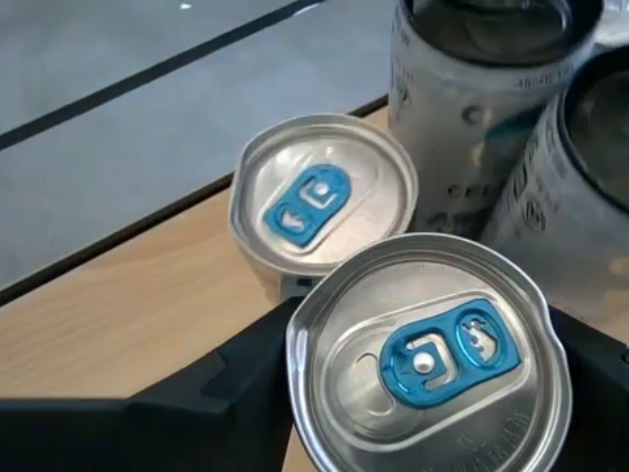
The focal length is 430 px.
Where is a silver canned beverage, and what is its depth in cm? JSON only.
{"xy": [430, 388], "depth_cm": 7.6}
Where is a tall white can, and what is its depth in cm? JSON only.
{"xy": [489, 54], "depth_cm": 10.9}
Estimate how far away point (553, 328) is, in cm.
8.2
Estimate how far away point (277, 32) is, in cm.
136.8
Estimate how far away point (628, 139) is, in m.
0.096
